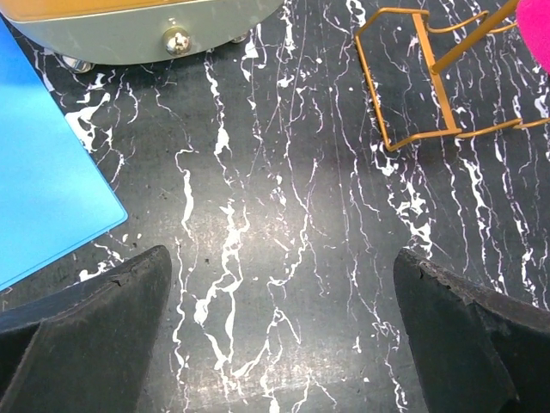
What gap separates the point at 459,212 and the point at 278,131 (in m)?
0.24

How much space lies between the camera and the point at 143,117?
1.151 feet

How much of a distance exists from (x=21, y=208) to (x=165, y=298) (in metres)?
0.23

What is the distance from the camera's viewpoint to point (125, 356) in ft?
0.35

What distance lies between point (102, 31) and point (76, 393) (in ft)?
0.88

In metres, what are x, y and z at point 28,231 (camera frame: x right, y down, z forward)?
(-0.196, 0.020, 0.300)

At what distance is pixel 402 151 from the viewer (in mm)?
436

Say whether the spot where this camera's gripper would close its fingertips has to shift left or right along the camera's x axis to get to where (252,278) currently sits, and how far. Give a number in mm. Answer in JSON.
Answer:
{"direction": "left", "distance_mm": 24}

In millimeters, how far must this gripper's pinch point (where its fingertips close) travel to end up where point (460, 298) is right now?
73

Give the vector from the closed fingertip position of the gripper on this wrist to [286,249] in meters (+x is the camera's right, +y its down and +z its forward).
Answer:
(0.009, 0.023, 0.218)

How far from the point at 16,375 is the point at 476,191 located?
49.8 centimetres

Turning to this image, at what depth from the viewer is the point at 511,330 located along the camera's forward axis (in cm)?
7.0

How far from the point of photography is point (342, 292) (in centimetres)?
37.7

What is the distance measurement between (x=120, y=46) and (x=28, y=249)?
0.18 m

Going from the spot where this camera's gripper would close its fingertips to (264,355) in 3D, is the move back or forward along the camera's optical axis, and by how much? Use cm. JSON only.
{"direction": "forward", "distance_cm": 19.1}

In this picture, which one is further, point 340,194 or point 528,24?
point 340,194

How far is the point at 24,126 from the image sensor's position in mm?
310

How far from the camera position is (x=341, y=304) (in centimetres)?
37.4

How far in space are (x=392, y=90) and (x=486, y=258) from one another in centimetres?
23.5

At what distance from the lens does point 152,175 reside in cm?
34.3

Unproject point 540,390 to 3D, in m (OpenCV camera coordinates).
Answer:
(0.046, 0.032, 0.062)

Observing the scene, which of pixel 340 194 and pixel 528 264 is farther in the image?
pixel 528 264

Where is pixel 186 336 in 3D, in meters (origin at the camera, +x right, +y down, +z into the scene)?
(-0.077, 0.113, 0.324)

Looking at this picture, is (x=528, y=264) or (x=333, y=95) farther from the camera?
(x=528, y=264)

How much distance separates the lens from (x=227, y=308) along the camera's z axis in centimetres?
33.9

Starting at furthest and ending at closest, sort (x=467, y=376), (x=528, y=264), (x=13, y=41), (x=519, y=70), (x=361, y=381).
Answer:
(x=519, y=70) → (x=528, y=264) → (x=361, y=381) → (x=13, y=41) → (x=467, y=376)

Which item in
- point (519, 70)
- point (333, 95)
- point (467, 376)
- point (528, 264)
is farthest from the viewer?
point (519, 70)
